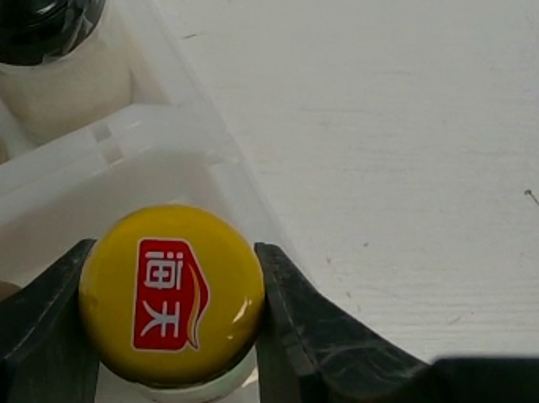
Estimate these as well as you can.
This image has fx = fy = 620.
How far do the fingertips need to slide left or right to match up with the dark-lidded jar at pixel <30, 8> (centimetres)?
left 5.7

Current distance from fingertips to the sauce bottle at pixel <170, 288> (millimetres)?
41

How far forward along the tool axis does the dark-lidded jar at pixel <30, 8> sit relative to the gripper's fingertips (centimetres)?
10.8

